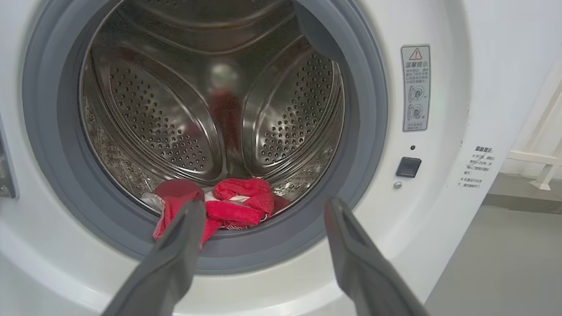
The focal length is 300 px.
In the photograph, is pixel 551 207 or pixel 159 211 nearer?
pixel 159 211

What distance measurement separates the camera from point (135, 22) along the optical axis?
1.782 ft

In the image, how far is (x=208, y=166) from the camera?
2.225 feet

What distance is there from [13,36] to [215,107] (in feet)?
1.340

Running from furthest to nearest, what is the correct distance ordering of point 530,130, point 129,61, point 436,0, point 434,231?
1. point 530,130
2. point 129,61
3. point 434,231
4. point 436,0

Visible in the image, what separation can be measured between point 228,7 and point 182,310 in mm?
492

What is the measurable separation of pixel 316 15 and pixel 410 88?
0.110m

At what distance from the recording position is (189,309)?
36.1 centimetres

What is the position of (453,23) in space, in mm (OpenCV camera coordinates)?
(143, -111, 260)

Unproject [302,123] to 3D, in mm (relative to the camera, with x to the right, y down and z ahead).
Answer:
(46, -72, 659)

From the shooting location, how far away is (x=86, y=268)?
0.314 metres

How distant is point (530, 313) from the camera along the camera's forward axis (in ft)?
2.651

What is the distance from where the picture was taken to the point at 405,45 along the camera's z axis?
0.272 meters

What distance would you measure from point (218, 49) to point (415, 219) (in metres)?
0.452

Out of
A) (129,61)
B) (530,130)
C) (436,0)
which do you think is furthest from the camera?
(530,130)

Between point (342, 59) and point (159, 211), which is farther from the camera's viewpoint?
point (159, 211)

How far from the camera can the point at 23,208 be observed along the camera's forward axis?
277 mm

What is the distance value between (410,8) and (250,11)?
353 millimetres

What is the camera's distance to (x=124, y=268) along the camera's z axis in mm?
323

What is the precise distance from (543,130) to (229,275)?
5.491 ft

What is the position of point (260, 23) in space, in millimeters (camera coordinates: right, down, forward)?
(-36, -241, 555)

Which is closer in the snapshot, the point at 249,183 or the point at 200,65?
the point at 249,183

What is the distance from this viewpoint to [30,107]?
0.241 meters
